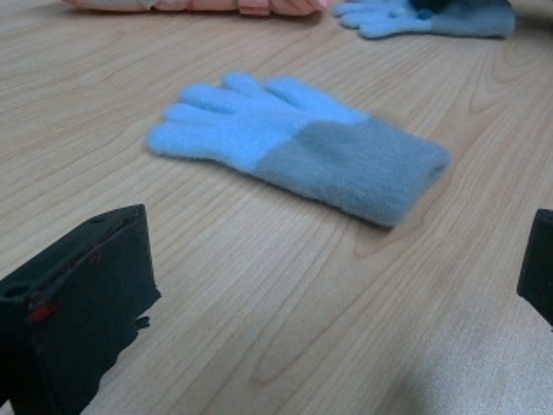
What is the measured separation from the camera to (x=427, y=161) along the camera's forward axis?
15.9 cm

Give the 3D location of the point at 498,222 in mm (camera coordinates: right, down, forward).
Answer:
(96, 6, 155)

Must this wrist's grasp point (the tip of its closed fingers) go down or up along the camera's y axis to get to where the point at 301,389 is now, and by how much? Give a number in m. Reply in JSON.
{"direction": "down", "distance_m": 0.047}

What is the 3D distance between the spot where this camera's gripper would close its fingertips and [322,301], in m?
0.030

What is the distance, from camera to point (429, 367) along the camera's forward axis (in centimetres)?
11.5

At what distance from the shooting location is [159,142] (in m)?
0.178

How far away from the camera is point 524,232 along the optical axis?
151 mm

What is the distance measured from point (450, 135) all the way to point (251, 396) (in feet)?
0.530

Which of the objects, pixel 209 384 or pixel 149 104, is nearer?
pixel 209 384

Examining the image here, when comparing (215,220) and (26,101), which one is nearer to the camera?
(215,220)

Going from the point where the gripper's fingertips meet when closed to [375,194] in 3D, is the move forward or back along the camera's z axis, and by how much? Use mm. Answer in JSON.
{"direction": "forward", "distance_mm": 35}

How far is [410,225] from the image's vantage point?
0.153 meters

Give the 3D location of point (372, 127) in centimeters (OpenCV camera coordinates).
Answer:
(4.6, -3.8, 17.6)

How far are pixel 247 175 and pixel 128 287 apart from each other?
10.3 centimetres

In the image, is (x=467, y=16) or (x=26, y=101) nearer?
(x=26, y=101)

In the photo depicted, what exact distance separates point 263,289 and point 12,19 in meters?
0.279

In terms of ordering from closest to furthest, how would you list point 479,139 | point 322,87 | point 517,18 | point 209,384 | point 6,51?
point 209,384
point 479,139
point 322,87
point 6,51
point 517,18

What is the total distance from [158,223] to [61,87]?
0.402 feet

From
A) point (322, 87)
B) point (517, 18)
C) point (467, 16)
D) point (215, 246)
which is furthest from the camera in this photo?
point (517, 18)

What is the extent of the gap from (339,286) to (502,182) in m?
0.101

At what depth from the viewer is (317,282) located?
0.443ft

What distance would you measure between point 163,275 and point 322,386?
0.217 feet

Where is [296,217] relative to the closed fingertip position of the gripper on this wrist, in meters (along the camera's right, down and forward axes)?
(-0.009, -0.004, 0.043)

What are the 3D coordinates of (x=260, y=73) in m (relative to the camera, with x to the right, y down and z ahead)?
(-0.010, -0.083, 0.232)

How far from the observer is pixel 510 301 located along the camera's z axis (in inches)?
5.10

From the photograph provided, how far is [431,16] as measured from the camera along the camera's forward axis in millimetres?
273

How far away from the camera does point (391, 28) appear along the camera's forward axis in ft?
0.887
